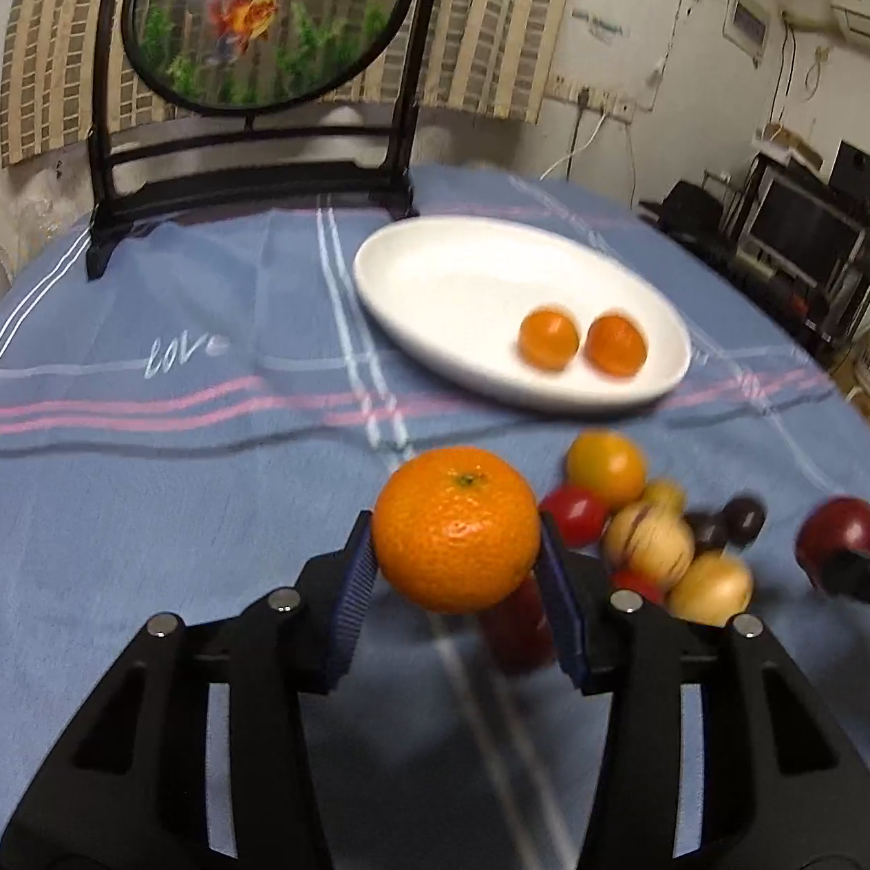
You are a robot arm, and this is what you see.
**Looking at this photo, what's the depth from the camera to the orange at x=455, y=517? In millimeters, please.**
96 mm.

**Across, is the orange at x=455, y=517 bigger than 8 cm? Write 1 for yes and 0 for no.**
0

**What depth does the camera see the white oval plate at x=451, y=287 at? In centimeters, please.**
32.4 cm.

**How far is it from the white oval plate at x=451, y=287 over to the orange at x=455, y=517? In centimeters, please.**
25.9 cm.

